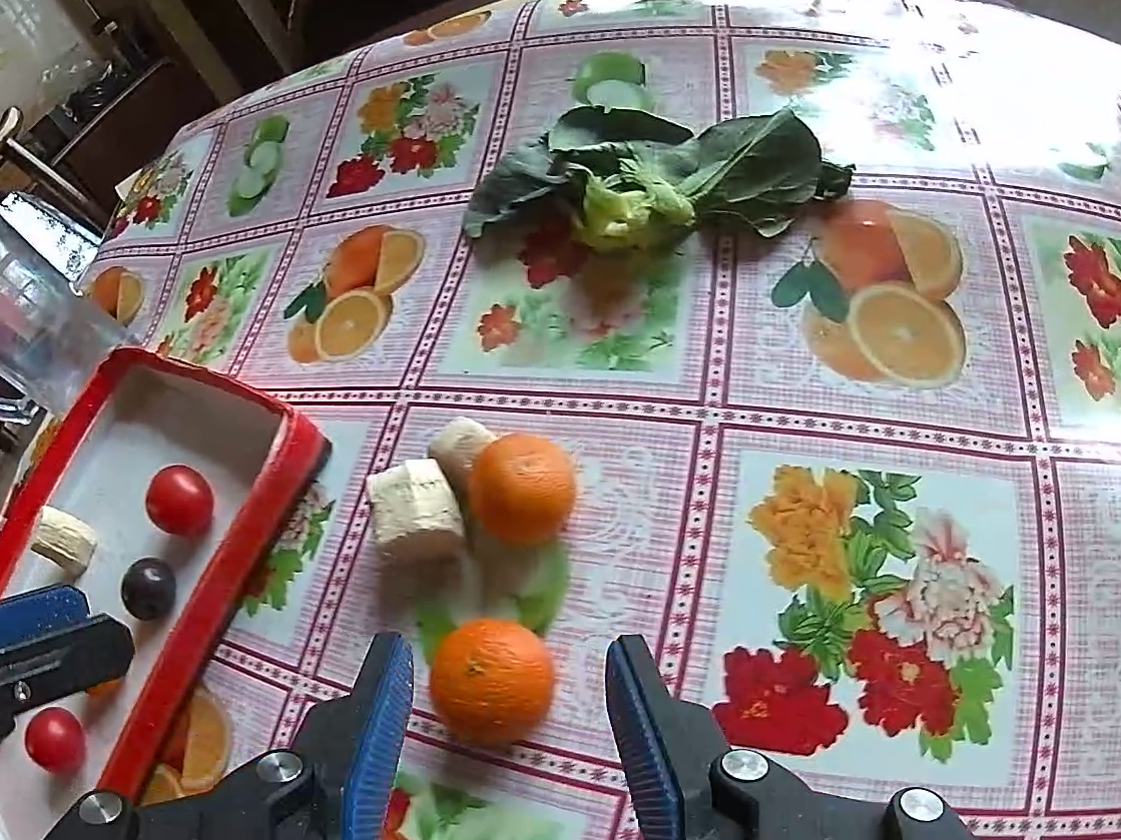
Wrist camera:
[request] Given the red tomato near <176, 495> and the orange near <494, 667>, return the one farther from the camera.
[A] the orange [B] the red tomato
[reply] B
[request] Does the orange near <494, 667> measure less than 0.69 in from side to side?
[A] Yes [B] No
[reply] B
